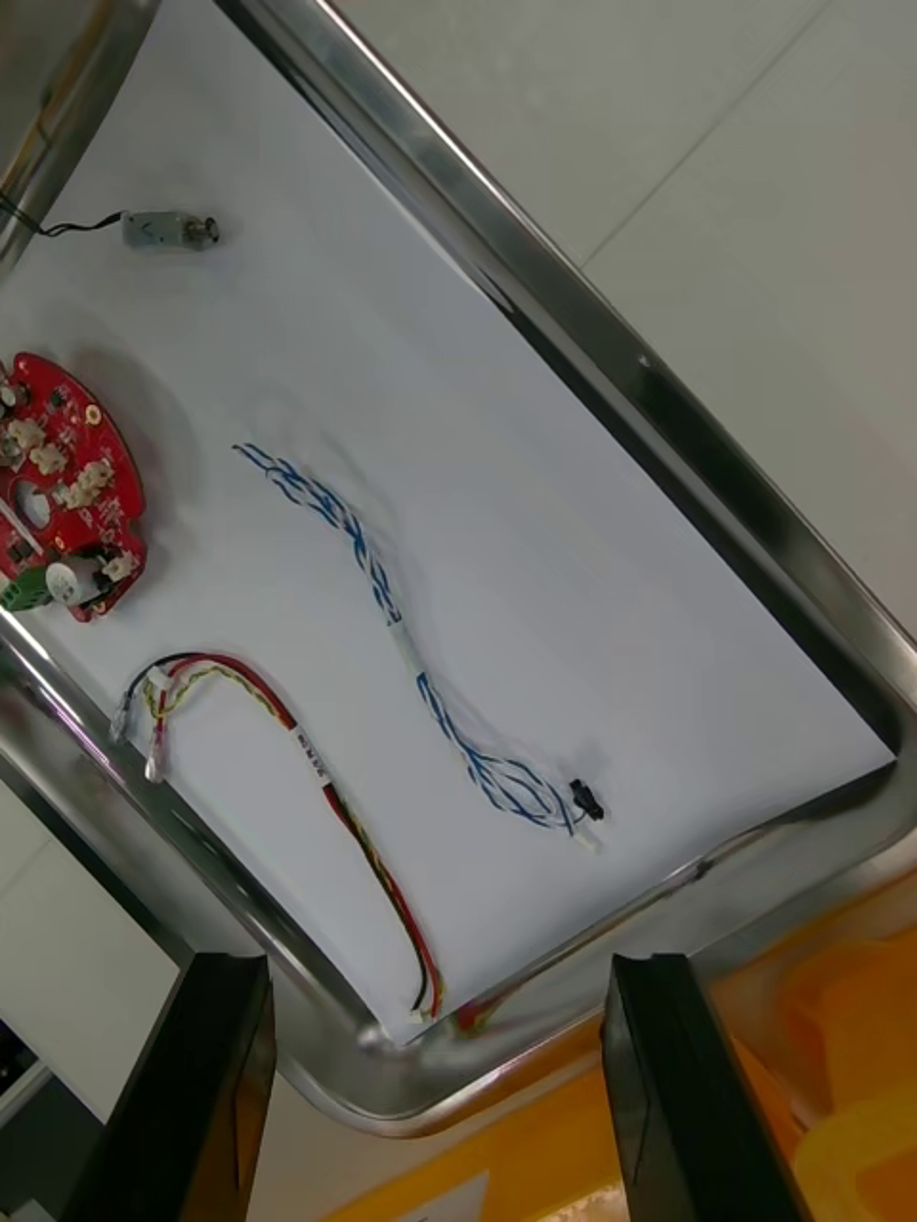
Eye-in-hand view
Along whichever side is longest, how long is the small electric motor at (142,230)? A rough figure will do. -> 0.03 m.
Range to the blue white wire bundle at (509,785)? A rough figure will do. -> 0.25 m.
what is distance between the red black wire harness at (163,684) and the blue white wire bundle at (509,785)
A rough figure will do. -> 0.13 m.
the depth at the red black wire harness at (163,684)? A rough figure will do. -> 0.27 m.
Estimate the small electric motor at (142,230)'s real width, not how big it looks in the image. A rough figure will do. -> 0.01 m.
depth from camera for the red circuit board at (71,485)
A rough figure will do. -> 0.25 m.
